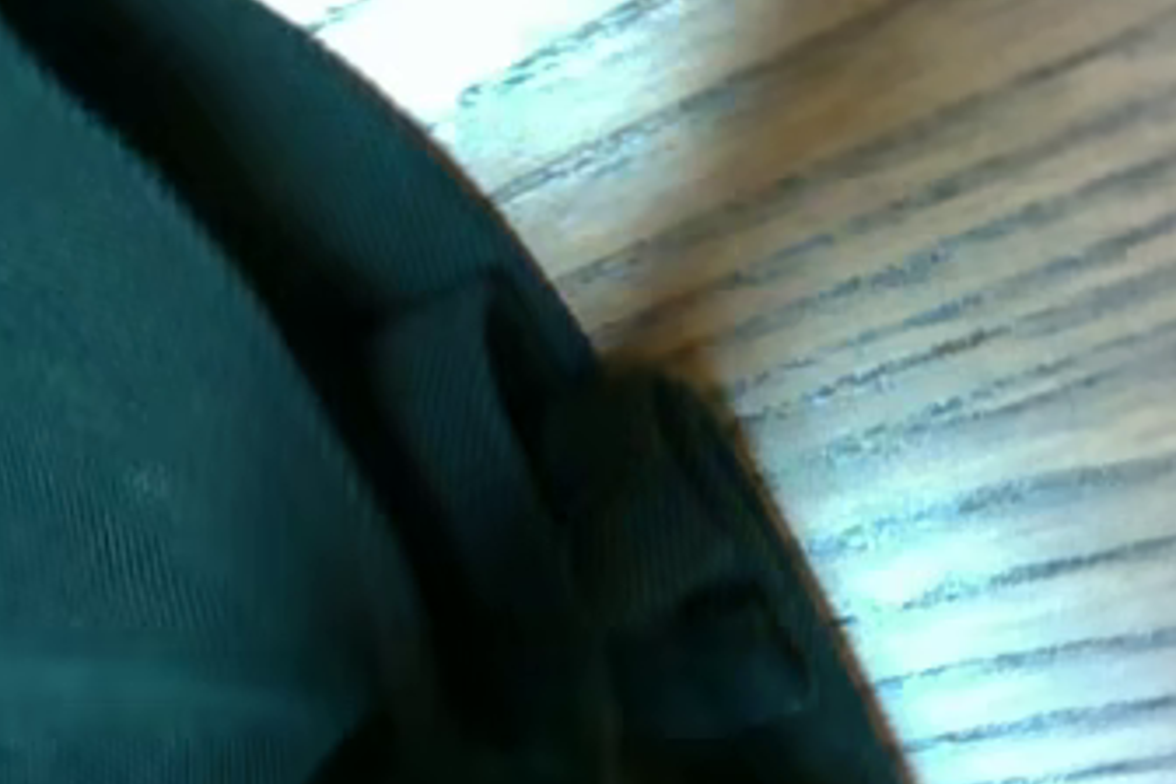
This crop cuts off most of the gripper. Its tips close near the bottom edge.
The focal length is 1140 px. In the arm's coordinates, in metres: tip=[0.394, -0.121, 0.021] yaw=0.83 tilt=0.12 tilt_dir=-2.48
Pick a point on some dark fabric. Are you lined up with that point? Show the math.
Dark fabric: at (141, 537)
Going straight down, the gripper lands at: (523, 634)
Gap right in the image ~ -0.041 m
Gap up in the image ~ 0.005 m
Image right, in the arm's axes = (cos(yaw), sin(yaw)) = (cos(0.83), sin(0.83)) = (0.675, 0.738)
Image up, in the arm's axes = (-sin(yaw), cos(yaw)) = (-0.738, 0.675)
Move = gap right * image right + gap up * image up = -0.041 * (0.675, 0.738) + 0.005 * (-0.738, 0.675) = (-0.031, -0.027) m
Goal = tip + move = (0.394, -0.121) + (-0.031, -0.027) = (0.363, -0.148) m
Length of the move = sqrt((-0.031)**2 + (-0.027)**2) = 0.041 m
Lined up (within 0.02 m)? 0.041 >= 0.02, so no
